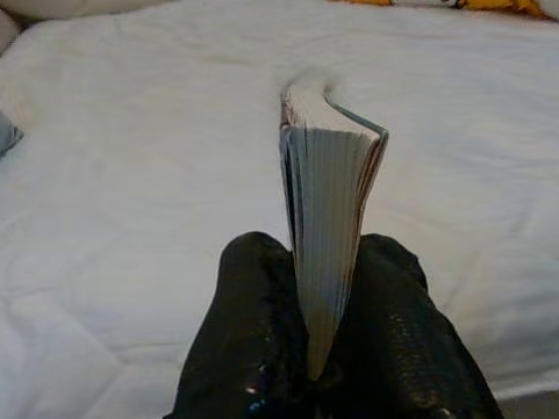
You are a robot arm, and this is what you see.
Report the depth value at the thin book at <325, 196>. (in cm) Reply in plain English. From where the picture was taken, the thin book at <325, 196> is about 6.5 cm away.
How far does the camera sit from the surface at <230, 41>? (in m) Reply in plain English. The surface at <230, 41> is at a depth of 0.890 m.
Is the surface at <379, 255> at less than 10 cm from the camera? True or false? true
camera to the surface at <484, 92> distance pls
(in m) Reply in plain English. The depth of the surface at <484, 92> is 0.606 m.
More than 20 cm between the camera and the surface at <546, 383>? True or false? true
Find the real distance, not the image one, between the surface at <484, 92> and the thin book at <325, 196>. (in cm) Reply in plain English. The surface at <484, 92> and the thin book at <325, 196> sit about 61.6 cm from each other.
